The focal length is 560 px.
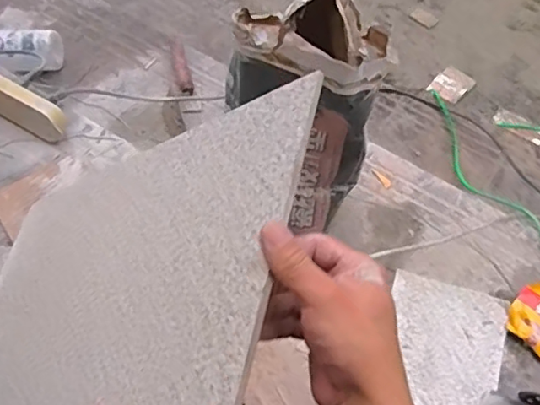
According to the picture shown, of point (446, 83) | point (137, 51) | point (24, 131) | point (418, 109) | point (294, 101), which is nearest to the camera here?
point (294, 101)

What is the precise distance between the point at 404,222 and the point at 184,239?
0.701 meters

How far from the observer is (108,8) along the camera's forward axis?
4.473 ft

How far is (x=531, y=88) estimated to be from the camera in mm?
1711

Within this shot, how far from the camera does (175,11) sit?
1.602 meters

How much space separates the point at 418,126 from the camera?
1.403 meters

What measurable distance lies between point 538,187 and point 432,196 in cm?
37.6

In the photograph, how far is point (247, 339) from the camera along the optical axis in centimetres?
35.1

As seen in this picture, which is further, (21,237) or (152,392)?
(21,237)

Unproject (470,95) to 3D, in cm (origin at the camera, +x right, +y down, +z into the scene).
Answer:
(61.7, -32.7, 171.2)

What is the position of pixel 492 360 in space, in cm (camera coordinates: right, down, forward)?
(31.1, 22.1, 77.1)

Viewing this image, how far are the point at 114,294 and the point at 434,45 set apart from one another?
1.520 metres

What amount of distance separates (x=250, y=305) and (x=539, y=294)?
0.816m

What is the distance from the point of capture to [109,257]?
1.892ft

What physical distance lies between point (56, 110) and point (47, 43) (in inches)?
14.49

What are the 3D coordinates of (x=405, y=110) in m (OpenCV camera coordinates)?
(0.347, -0.236, 1.427)

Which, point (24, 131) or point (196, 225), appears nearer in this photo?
point (196, 225)

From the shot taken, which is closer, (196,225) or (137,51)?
(196,225)

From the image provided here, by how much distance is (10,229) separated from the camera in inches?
34.56

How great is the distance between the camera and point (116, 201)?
63.6 centimetres

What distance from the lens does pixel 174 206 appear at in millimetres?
516

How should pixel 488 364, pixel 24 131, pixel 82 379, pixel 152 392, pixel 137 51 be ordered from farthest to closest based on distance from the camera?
pixel 137 51, pixel 24 131, pixel 488 364, pixel 82 379, pixel 152 392

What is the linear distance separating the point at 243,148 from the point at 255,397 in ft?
1.267
